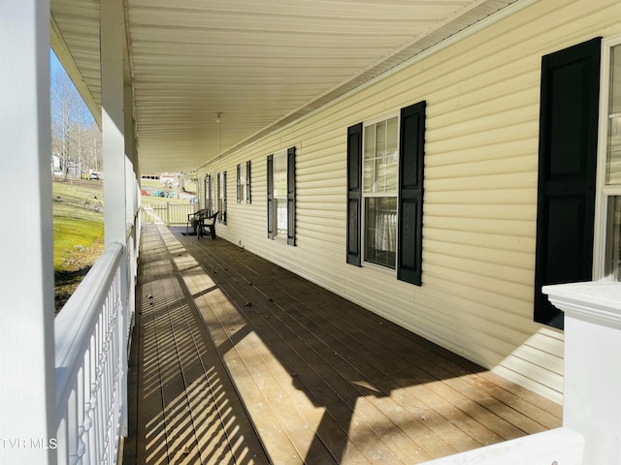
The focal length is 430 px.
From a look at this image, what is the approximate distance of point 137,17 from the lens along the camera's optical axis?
3125mm

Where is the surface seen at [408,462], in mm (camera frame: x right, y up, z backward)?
(499, -1179, -2184)

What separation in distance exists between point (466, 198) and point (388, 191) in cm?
124

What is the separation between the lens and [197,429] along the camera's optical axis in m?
2.46

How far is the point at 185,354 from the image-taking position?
3670 mm

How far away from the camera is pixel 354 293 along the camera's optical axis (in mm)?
5508

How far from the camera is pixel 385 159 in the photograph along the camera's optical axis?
188 inches

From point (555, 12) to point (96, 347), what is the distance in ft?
10.7

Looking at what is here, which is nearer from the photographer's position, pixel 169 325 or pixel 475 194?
pixel 475 194

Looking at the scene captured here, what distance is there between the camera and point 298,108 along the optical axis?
6.38 metres

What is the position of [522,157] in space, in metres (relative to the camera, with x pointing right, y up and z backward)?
(1.51, 0.54, -3.05)

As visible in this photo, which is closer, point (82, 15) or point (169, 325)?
point (82, 15)

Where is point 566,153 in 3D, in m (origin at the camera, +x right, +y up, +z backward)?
(1.62, 0.50, -2.70)

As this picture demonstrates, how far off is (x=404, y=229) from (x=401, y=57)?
1706 millimetres

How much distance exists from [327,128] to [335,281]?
7.31 feet

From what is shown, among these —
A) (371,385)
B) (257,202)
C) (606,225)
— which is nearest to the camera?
(606,225)

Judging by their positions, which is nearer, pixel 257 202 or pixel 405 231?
pixel 405 231

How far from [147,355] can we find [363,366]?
1.83 m

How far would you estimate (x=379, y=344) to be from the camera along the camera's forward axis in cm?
395

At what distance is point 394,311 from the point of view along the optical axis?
463cm

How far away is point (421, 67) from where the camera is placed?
414cm

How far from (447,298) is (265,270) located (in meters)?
4.59

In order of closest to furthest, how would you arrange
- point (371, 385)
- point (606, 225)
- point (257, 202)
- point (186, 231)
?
point (606, 225), point (371, 385), point (257, 202), point (186, 231)
